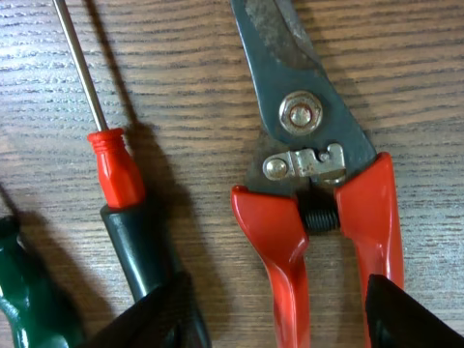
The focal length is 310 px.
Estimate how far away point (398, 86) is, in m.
0.10
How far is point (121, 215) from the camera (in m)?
0.10
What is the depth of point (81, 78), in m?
0.10
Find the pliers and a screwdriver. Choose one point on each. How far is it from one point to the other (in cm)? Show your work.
Pliers: pixel (317, 160), depth ≈ 9.3 cm
Screwdriver: pixel (34, 304), depth ≈ 11.2 cm
Offset across the image ≈ 11.2 cm
Depth offset = 11.2 − 9.3 = 1.9 cm
Distance = √(offset across the image² + depth offset²) = √(11.2² + 1.9²) = 11.4 cm
